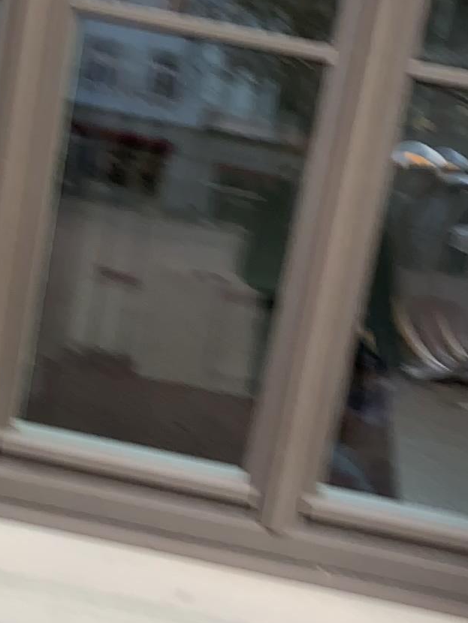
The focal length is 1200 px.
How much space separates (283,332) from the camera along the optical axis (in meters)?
2.08

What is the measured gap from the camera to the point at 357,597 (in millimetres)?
2031

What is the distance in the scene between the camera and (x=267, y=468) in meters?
2.12

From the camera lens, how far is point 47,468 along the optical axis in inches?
85.2

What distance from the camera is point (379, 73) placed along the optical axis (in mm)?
2026

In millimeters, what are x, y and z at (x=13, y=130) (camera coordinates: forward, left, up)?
(2058, 372, 305)

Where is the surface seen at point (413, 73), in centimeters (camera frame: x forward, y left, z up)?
(211, -31, 41)

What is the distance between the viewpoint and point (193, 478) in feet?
7.08

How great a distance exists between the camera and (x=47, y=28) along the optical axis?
2056mm

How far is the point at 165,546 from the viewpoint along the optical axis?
2075 millimetres

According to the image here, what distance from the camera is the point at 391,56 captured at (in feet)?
6.67
